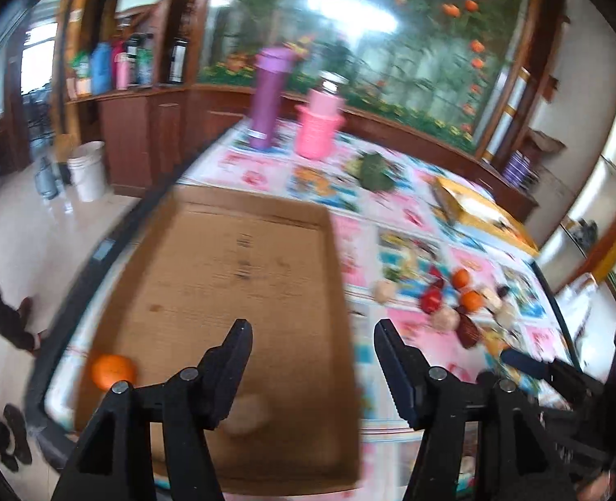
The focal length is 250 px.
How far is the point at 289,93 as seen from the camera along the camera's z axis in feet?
3.774

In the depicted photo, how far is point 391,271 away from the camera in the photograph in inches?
12.37

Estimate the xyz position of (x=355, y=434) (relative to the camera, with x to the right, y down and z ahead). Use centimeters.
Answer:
(3.2, 12.8, 13.9)

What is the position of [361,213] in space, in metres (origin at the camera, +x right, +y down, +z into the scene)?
(0.085, -0.060, 0.396)

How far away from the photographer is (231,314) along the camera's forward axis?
0.219 meters

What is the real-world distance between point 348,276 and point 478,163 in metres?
1.509

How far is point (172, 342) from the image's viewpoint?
0.603ft

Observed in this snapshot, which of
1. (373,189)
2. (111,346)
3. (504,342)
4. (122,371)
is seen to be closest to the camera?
(122,371)

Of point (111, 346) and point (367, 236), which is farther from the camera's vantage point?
point (367, 236)

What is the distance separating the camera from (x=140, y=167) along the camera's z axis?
126.5 cm

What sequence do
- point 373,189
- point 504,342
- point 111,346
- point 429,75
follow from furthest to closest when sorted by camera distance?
1. point 429,75
2. point 373,189
3. point 504,342
4. point 111,346

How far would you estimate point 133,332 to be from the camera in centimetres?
17.8

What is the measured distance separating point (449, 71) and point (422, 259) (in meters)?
1.390

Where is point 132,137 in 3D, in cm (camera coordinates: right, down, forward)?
(-104.8, -67.8, 112.0)

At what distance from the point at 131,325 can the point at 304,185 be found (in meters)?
0.335

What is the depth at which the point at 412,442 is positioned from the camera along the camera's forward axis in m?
0.160

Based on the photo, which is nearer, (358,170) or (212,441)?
(212,441)

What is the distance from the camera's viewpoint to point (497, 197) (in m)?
1.248

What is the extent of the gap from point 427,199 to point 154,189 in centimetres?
53.3

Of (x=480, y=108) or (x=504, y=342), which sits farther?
(x=480, y=108)

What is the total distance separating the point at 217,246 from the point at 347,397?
209 mm

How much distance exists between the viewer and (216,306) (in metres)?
0.220

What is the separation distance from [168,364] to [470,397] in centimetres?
20.6
